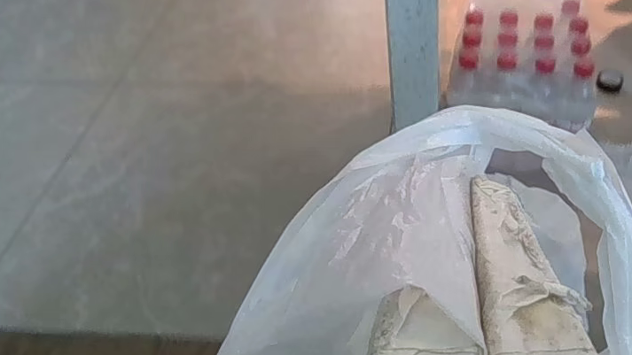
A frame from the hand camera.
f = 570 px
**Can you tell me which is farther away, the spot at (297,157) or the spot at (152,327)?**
spot at (297,157)

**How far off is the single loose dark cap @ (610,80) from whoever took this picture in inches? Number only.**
45.7

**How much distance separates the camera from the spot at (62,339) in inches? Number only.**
34.7

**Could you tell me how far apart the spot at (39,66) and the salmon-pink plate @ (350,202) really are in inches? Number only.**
no salmon-pink plate visible

